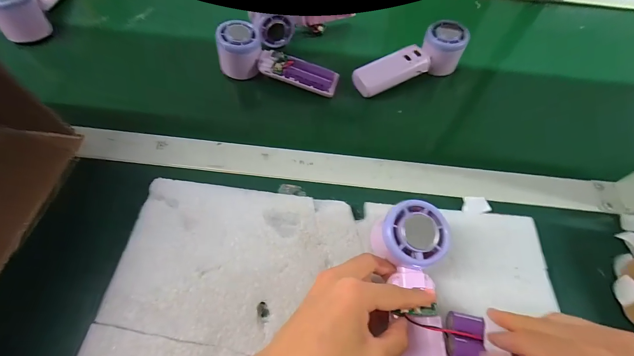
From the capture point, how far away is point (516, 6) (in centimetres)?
59.9

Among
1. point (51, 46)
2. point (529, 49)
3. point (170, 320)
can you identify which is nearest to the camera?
point (170, 320)

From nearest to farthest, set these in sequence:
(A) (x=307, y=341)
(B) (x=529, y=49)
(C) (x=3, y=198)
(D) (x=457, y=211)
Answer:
(A) (x=307, y=341) < (D) (x=457, y=211) < (C) (x=3, y=198) < (B) (x=529, y=49)

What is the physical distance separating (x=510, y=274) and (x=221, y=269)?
0.909 feet

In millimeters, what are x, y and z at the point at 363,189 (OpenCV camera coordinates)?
(54, 13, 347)

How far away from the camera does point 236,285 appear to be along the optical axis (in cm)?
27.5

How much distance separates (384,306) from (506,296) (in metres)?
0.143

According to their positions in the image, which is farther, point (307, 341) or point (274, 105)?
point (274, 105)

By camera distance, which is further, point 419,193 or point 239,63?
point 239,63

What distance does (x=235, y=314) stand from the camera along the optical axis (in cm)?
26.3

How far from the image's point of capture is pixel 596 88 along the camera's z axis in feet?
1.363

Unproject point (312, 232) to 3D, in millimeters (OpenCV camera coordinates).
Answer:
(-5, 55, 302)

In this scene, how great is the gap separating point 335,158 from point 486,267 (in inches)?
7.62

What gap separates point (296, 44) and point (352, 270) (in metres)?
0.442

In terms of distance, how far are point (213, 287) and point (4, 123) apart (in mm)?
305

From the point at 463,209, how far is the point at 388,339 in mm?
176

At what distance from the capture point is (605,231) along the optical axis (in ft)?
1.035

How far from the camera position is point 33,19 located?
1.442ft

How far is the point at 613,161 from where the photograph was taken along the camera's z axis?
40.1cm

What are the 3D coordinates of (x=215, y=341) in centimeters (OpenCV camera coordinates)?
(-8.5, 13.7, 25.0)

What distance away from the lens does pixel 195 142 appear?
36.4cm

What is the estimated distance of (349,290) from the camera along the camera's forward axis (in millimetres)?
210

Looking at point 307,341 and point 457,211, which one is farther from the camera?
point 457,211
